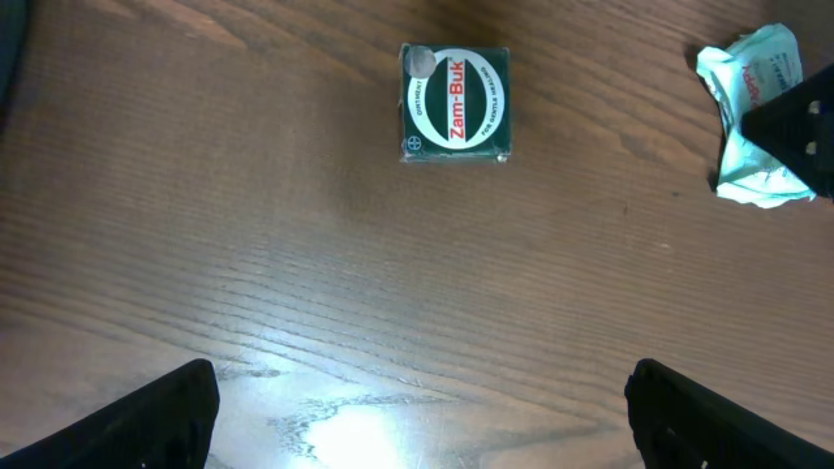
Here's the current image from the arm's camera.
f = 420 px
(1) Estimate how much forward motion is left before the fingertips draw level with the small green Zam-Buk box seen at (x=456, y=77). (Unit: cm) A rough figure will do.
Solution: 18 centimeters
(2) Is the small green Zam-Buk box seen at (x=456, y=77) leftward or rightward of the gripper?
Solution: right
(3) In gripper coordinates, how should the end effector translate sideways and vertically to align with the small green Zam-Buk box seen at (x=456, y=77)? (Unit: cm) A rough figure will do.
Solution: 2 centimeters to the right and 5 centimeters up
